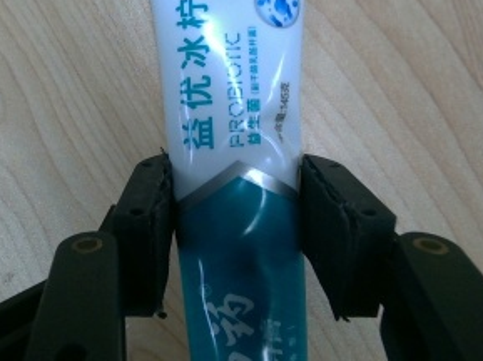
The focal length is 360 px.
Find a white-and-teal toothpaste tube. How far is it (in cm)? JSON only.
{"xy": [228, 4], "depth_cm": 7.7}
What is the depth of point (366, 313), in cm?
7.1
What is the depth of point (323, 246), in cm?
7.8
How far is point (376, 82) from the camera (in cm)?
10.8
